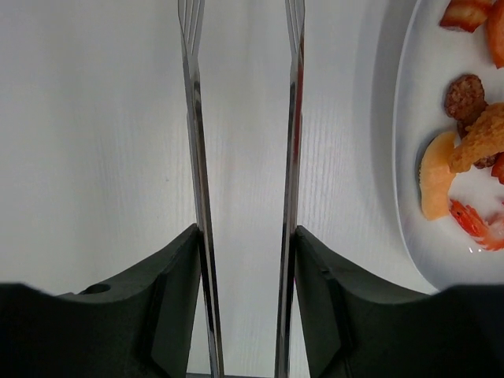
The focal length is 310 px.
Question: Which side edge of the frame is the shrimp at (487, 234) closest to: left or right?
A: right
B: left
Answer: A: right

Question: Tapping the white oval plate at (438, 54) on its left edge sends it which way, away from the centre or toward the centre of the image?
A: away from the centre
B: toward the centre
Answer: A: away from the centre

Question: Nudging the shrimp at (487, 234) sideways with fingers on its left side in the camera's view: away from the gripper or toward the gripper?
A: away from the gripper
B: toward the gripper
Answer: A: away from the gripper

